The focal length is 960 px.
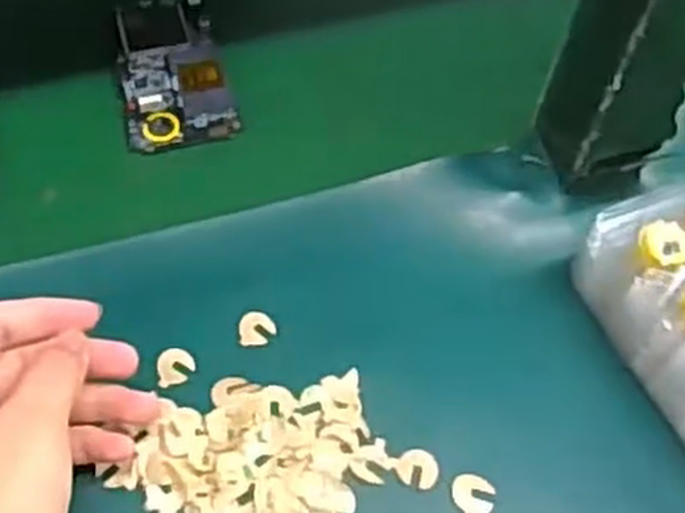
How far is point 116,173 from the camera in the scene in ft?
1.721

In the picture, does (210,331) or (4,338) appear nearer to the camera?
(4,338)

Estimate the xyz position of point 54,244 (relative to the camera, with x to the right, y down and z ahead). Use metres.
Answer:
(-0.154, -0.006, 0.501)

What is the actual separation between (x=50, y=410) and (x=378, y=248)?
203 millimetres

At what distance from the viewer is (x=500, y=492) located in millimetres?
442

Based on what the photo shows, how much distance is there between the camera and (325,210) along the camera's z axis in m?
0.506

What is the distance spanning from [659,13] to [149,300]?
10.31 inches

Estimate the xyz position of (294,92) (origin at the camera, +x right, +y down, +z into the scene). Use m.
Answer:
(-0.029, -0.098, 0.568)

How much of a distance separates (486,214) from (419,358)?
0.090 m

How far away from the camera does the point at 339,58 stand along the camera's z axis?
587mm

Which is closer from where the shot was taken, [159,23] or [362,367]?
[362,367]

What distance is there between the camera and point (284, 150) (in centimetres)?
54.6

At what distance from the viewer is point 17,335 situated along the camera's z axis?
15.35 inches

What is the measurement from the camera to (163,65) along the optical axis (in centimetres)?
56.7

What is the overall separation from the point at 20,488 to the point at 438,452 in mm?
192

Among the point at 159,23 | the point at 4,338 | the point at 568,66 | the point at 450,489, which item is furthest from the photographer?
the point at 159,23

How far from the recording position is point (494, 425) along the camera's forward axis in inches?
18.02

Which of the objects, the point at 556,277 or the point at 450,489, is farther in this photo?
the point at 556,277

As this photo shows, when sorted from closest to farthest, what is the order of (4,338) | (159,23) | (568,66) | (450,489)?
1. (4,338)
2. (450,489)
3. (568,66)
4. (159,23)

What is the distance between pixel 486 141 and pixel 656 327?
0.155 meters

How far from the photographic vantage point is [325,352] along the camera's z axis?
46.7 cm

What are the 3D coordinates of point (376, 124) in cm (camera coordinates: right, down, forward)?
(1.9, -7.8, 56.5)

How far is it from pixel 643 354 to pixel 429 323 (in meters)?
0.094
